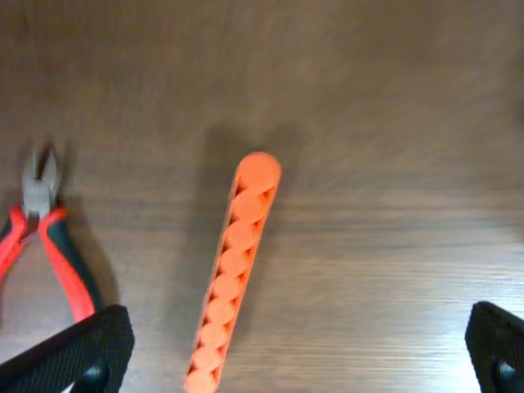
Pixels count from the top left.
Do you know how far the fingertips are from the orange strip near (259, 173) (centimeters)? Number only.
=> 8.1
